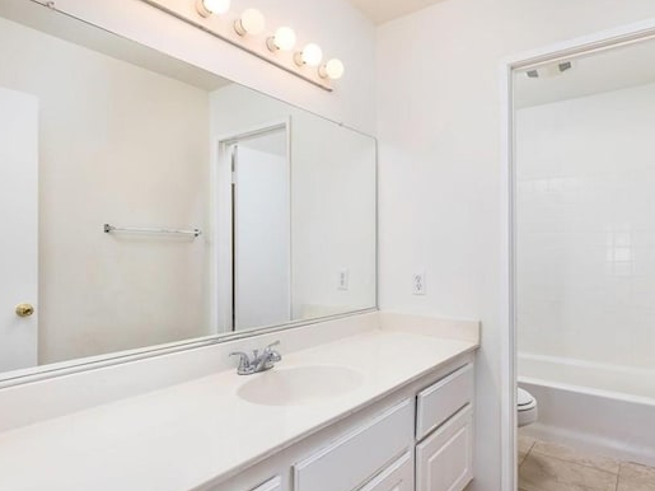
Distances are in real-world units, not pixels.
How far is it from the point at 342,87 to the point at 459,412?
159 centimetres

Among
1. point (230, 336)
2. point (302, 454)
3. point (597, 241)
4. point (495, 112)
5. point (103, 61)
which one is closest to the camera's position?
point (302, 454)

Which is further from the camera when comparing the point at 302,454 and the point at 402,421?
the point at 402,421

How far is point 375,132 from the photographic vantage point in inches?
86.5

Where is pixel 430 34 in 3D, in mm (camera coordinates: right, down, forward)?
(515, -1045, 1998)

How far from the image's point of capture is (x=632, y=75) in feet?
8.28

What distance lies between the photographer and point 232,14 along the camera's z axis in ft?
4.87

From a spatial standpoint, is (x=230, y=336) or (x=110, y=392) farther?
(x=230, y=336)

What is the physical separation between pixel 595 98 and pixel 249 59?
8.60ft

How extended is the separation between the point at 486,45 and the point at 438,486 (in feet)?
6.15

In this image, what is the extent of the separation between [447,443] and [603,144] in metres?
2.51

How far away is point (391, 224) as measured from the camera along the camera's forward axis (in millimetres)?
2137

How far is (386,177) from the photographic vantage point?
2.16 m

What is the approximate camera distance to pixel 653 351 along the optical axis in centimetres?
261

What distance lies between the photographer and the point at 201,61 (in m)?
1.41

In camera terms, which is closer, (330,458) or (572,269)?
(330,458)

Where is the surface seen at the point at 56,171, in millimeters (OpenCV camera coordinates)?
(-712, -196, 1118)

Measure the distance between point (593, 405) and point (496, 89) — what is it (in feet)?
6.22

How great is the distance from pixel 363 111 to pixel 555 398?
81.7 inches

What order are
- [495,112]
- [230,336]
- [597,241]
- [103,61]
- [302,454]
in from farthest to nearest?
[597,241]
[495,112]
[230,336]
[103,61]
[302,454]

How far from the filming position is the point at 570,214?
9.77 feet

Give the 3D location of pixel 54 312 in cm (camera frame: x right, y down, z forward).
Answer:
(-71, 17, 110)

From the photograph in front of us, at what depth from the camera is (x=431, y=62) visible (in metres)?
1.99
